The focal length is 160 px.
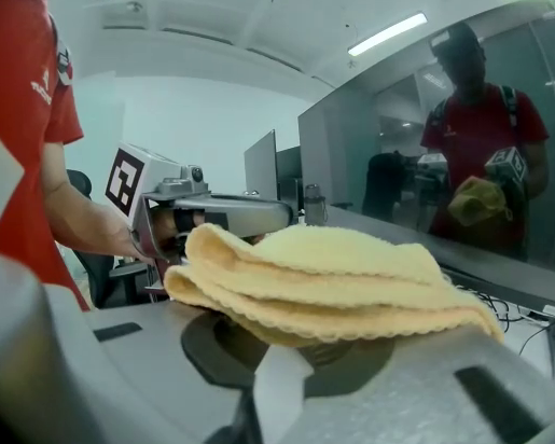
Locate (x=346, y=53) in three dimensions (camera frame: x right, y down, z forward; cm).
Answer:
(125.0, -309.7, 188.5)

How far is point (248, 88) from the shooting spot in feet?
6.839

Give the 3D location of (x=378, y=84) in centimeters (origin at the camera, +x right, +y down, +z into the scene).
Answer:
(18.6, -24.9, 20.1)

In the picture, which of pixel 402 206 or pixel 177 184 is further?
pixel 402 206

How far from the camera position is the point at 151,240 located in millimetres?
139

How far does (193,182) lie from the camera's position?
0.179 meters

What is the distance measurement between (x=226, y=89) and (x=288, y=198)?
2.268 meters

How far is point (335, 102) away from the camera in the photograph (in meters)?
0.315

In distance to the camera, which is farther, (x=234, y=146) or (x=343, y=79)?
(x=343, y=79)

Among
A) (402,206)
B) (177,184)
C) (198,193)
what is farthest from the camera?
(402,206)

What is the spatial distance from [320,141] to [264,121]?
2.362 meters

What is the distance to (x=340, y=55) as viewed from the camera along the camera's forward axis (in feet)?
6.260

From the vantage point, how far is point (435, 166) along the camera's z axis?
168mm

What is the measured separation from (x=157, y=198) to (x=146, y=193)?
0.015 meters

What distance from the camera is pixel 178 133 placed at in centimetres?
178.9

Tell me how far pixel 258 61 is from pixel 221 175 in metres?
2.222

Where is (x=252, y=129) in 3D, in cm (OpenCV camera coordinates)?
(-40.2, -140.0, 223.6)

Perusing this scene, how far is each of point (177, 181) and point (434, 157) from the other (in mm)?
342

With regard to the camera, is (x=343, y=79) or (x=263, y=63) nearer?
(x=263, y=63)

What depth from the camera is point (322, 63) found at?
216.6 centimetres

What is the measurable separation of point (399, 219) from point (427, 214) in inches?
2.11

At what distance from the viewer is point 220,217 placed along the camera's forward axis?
13.9cm

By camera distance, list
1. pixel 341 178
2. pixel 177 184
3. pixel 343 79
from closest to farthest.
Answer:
pixel 177 184
pixel 341 178
pixel 343 79
